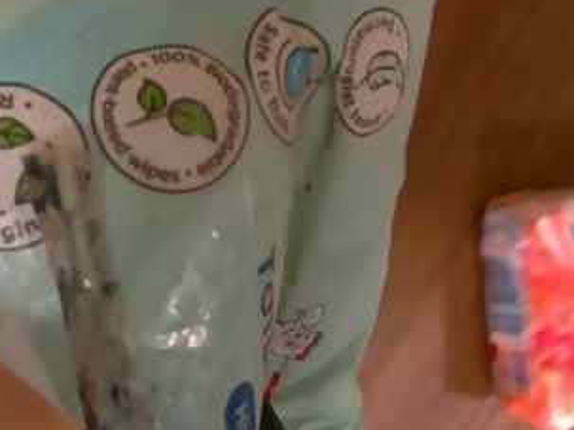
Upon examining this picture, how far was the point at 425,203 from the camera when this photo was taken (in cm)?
20.4

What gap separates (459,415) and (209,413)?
16.8 cm

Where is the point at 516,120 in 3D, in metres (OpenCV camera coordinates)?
(0.078, -0.033, 0.225)

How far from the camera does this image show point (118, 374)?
0.211ft

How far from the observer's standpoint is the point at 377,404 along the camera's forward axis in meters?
0.198

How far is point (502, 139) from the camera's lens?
0.222 m

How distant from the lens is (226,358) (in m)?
0.070

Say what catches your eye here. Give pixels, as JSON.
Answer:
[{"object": "pale green wipes pack", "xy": [158, 146]}]

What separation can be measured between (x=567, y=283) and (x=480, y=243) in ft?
0.092

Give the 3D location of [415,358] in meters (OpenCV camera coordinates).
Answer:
(0.040, 0.046, 0.205)

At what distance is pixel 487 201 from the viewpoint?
21.9 centimetres

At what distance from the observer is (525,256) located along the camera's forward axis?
197 mm

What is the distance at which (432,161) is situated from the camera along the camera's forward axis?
0.205 metres
